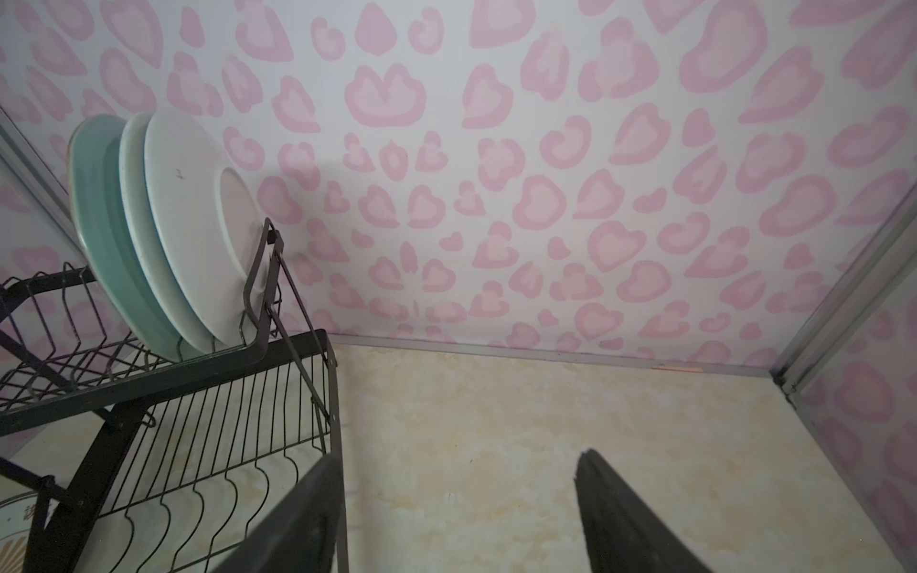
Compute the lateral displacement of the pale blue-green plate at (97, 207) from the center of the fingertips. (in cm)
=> 23.2 cm left
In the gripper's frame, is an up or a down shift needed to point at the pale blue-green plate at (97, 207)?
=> up
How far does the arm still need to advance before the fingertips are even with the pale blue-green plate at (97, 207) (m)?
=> 0.140 m
